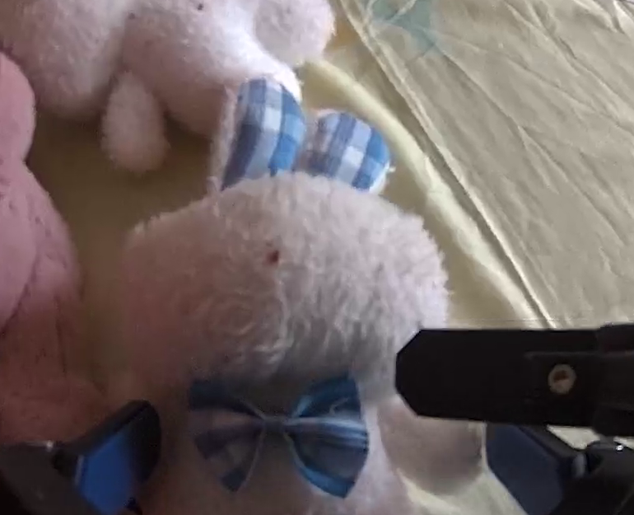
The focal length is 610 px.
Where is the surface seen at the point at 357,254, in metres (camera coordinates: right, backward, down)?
(0.009, -0.132, -0.001)

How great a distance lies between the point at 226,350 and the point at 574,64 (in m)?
0.218

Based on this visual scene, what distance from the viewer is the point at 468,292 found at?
0.203m

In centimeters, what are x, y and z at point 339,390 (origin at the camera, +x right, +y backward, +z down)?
(0.5, -13.5, 3.0)

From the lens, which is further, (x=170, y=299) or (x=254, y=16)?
(x=254, y=16)

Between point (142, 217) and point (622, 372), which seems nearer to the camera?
point (622, 372)

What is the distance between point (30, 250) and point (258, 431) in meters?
0.088

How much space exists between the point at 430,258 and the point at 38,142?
0.159m

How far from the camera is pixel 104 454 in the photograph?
4.29 inches

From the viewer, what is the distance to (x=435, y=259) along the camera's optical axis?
146 millimetres

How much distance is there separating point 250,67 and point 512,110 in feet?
0.362

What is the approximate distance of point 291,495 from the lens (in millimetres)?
130

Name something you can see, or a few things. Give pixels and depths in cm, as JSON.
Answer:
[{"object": "yellow-green bed sheet", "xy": [599, 144], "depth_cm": 23.5}, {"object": "white plush bunny", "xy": [295, 283], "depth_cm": 12.6}]

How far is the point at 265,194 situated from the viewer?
0.447ft

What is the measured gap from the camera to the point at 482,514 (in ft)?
0.557

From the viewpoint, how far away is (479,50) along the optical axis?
256 mm

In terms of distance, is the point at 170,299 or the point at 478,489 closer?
the point at 170,299

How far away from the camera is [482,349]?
0.108 meters
